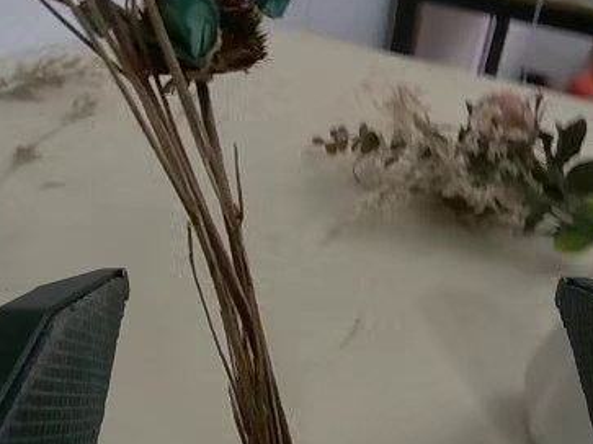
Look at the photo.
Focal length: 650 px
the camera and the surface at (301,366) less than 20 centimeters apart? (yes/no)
no
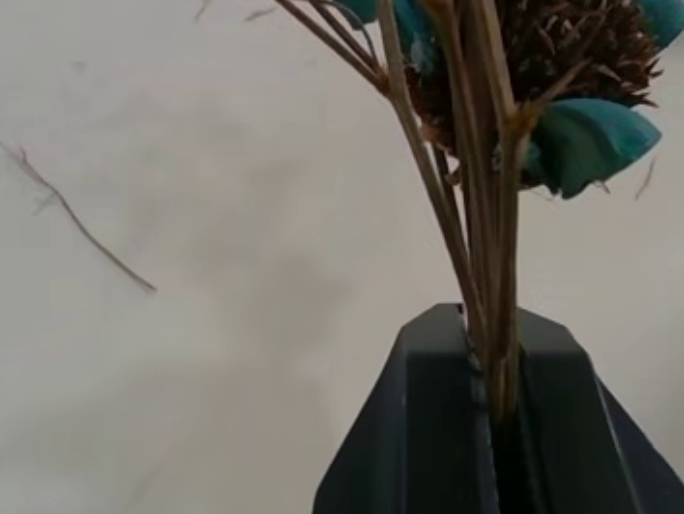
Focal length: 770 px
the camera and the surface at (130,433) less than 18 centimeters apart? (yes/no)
no
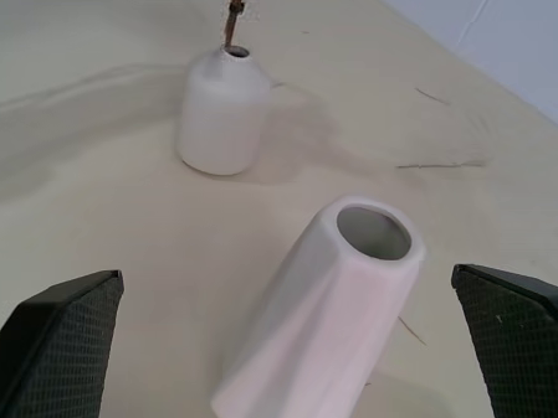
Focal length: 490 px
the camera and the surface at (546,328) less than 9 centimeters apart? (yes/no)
yes
